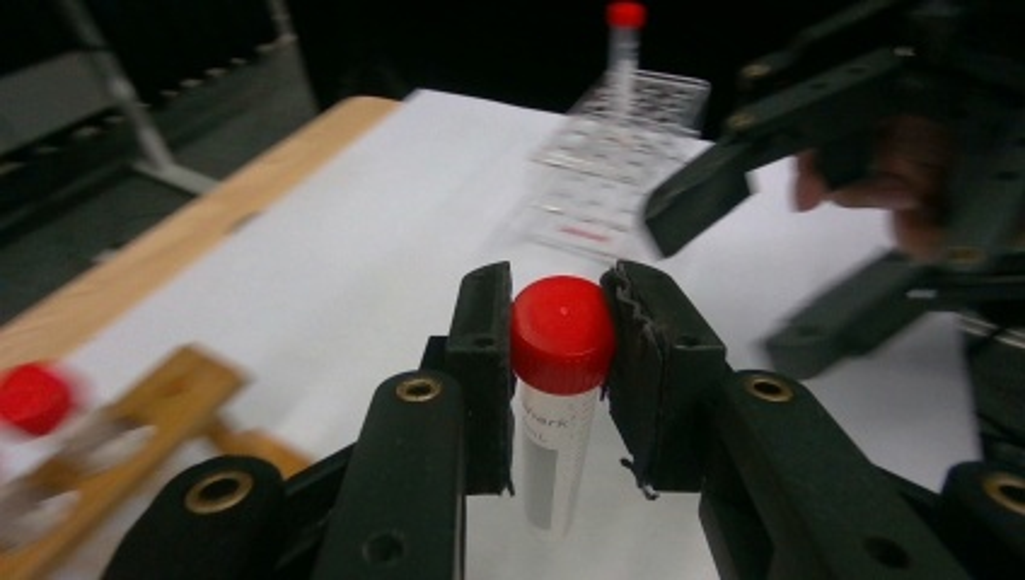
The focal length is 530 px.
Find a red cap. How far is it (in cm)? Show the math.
Location: (564, 337)
Edges: (562, 276), (562, 392)
Size in pixels = 392 - 276 = 116 px
Physical size ~ 2.0 cm
Depth = focal length * physical size / size in pixels = 530 * 2.0 / 116 = 9.1 cm
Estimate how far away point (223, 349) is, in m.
0.331
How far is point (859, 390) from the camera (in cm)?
29.1
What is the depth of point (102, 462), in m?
0.178
